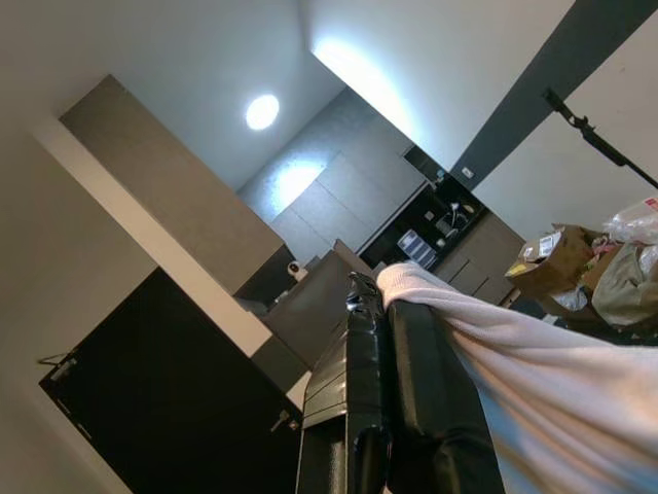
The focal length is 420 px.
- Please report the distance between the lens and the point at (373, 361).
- ~7.2 cm
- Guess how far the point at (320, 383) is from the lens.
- ~7.7 cm
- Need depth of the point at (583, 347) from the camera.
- ~8.7 cm
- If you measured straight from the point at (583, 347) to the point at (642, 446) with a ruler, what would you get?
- ~2.0 cm
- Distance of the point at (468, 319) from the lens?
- ~9.3 cm
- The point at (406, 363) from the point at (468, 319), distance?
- ~2.9 cm
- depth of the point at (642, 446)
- ~8.2 cm
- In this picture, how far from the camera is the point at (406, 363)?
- ~7.1 cm
